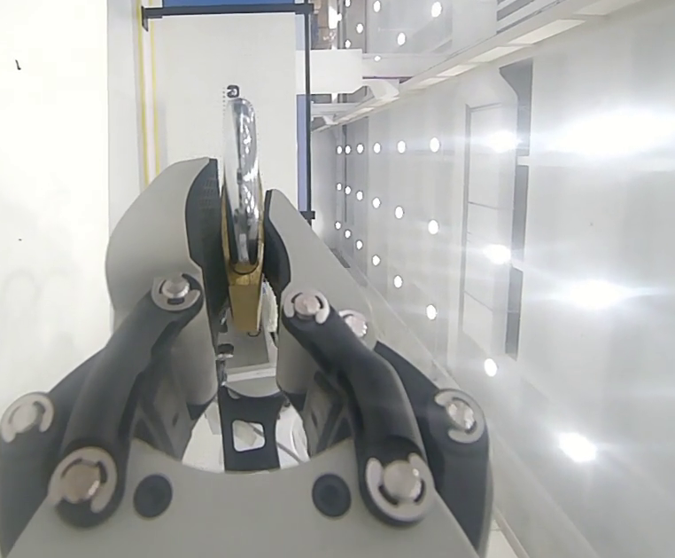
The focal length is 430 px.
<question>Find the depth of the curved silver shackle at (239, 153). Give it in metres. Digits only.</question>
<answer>0.10</answer>
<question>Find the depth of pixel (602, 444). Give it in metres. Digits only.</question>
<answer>4.54</answer>
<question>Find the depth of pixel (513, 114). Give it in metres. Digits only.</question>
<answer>4.74</answer>
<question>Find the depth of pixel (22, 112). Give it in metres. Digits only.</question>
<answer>0.27</answer>
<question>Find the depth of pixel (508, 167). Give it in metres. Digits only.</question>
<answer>4.91</answer>
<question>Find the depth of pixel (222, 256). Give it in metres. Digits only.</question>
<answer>0.11</answer>
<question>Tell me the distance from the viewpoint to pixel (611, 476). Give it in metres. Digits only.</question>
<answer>4.51</answer>
